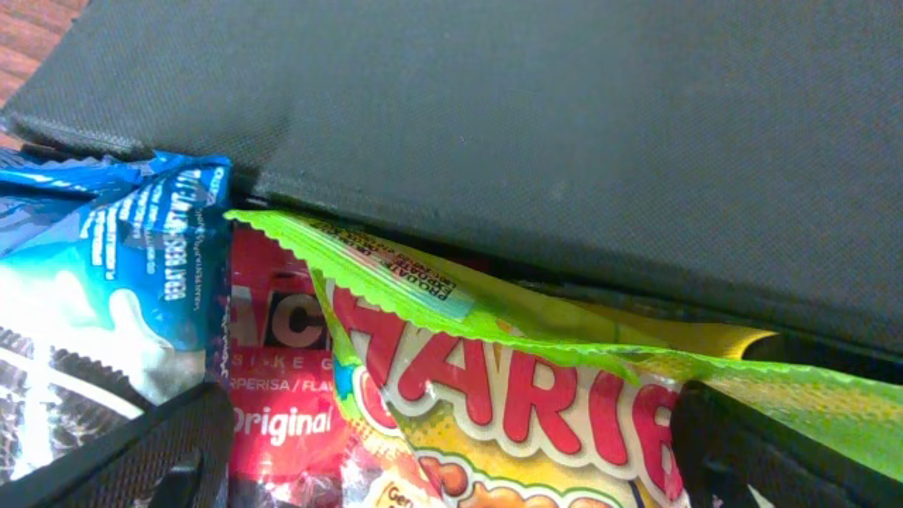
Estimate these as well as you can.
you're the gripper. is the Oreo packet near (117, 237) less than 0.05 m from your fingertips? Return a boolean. false
